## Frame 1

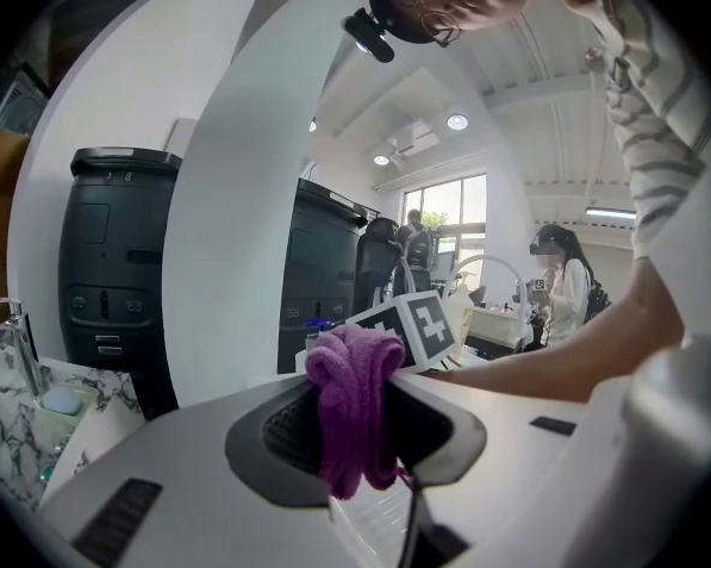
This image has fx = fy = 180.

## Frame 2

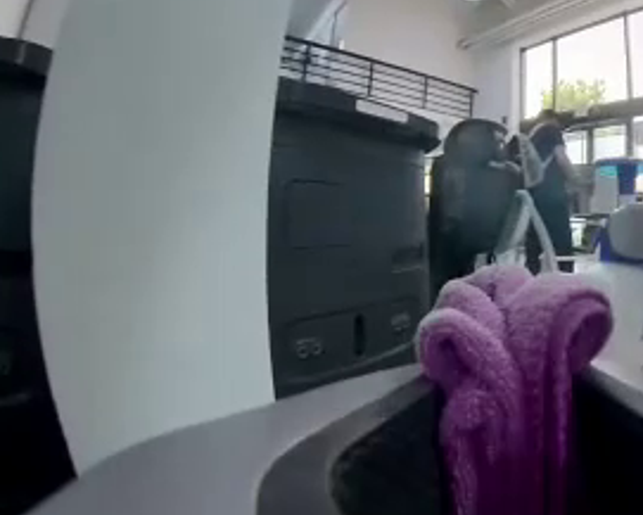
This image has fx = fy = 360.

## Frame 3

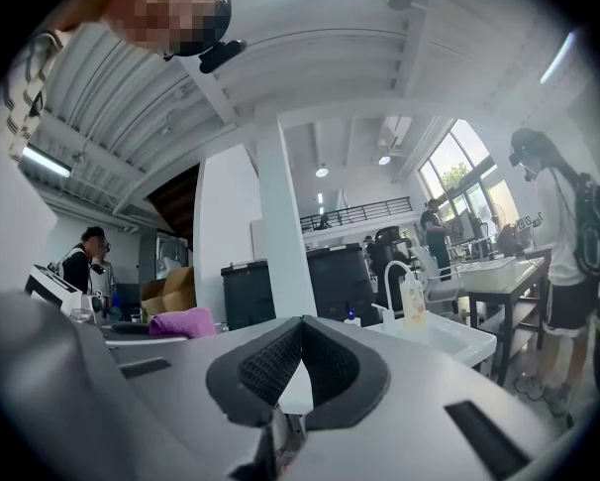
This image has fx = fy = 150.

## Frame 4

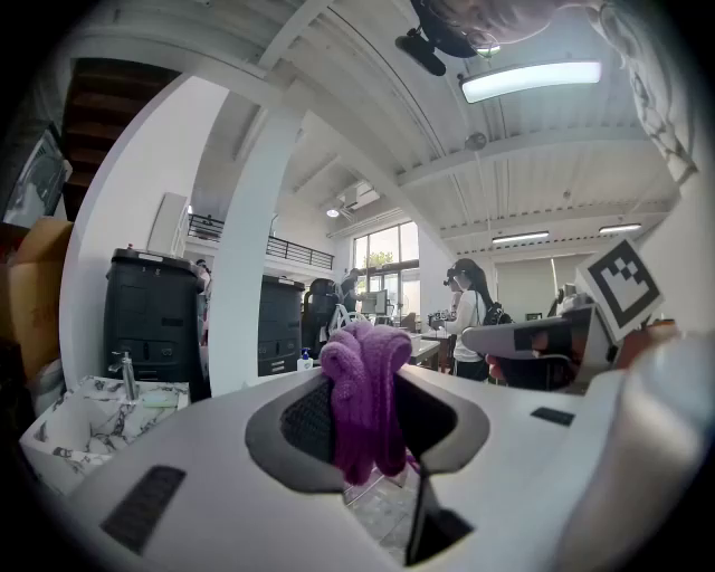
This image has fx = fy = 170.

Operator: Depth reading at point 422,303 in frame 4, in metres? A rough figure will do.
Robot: around 5.03 meters
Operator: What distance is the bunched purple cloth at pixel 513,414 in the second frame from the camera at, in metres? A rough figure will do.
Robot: around 0.08 meters
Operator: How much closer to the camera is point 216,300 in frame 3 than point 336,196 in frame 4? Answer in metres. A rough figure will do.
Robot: 4.68 meters
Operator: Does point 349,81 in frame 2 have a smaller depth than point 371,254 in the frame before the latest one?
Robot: no
